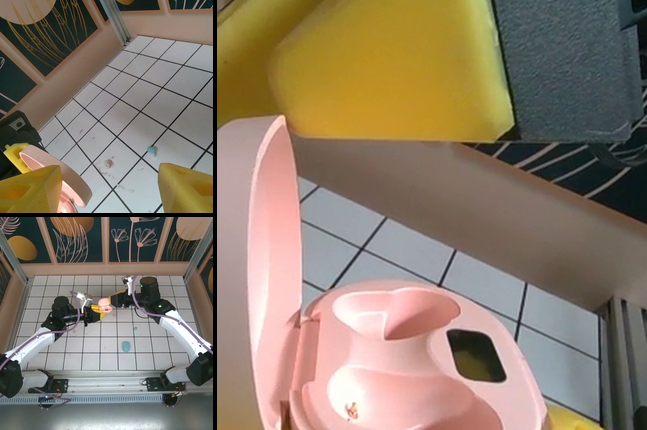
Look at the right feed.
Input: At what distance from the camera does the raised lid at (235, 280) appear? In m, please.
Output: About 0.065 metres.
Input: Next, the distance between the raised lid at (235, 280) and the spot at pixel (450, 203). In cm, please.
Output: The distance is about 70.6 centimetres.
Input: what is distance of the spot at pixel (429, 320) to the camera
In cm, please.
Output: Approximately 11.2 centimetres.
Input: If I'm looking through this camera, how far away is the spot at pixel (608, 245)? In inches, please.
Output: Close to 29.3 inches.
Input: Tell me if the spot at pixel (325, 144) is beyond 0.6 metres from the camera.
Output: yes
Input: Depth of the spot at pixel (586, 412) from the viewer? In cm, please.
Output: Its depth is about 54.2 centimetres.
